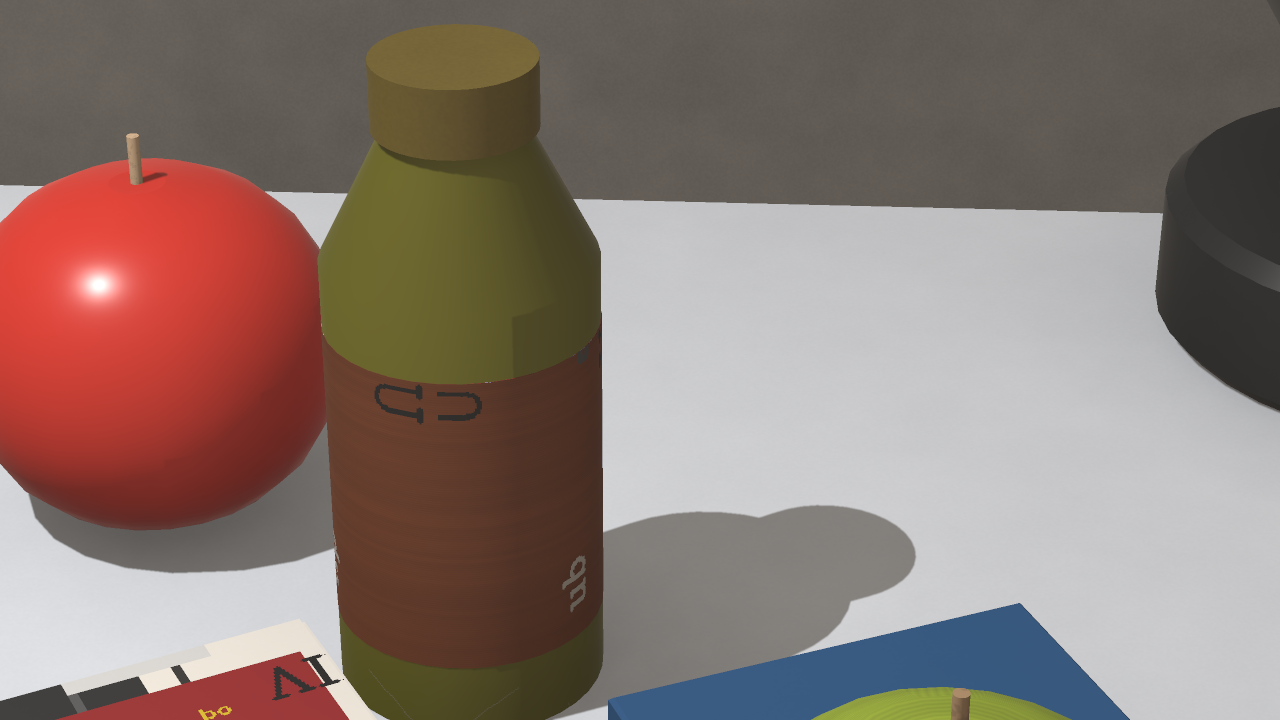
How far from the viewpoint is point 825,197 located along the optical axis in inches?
33.50

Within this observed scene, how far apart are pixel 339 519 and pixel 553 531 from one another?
0.133ft

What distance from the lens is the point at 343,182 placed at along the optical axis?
2.813 ft

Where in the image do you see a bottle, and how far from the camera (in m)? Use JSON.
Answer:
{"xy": [463, 393], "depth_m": 0.481}

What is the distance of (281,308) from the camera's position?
549 mm

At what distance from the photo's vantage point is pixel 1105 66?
82.5 cm

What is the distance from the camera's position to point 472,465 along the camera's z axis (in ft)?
1.60

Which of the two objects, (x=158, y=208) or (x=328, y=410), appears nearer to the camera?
(x=328, y=410)

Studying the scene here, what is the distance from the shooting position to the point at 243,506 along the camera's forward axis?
0.57m

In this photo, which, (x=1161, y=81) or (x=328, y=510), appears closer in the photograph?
(x=328, y=510)

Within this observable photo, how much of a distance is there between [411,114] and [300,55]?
0.38 metres

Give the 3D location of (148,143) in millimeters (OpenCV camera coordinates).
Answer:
(-152, -67, 855)

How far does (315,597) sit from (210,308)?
0.06 metres

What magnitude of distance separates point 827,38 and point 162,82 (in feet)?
0.67

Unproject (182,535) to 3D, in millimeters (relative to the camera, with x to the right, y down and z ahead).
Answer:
(-95, 37, 578)

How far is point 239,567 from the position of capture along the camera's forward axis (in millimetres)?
567

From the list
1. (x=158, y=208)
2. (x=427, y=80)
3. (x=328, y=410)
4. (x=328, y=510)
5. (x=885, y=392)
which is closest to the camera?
(x=427, y=80)

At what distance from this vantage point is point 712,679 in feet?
1.61
